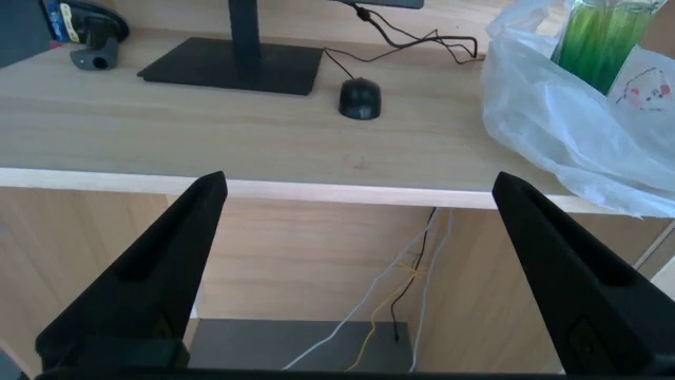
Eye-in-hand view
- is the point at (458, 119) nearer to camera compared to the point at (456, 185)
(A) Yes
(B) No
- B
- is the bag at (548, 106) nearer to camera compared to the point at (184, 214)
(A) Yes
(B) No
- B
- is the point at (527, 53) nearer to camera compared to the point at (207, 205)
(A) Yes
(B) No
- B
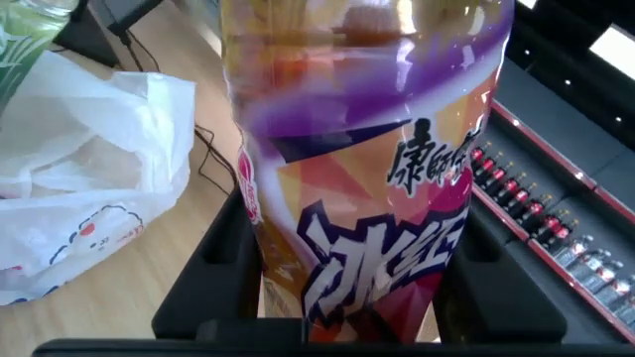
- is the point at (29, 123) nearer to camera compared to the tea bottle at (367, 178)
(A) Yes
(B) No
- B
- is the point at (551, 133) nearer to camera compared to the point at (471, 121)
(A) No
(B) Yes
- A
